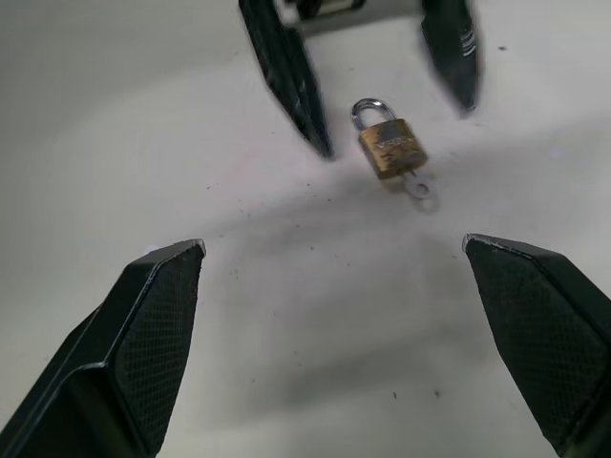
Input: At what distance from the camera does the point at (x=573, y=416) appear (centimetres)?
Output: 6.4 centimetres
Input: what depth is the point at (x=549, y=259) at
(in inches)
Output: 2.9 inches
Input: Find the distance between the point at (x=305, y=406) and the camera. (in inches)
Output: 5.0 inches
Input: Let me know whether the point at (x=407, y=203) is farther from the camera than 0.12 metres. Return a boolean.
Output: true
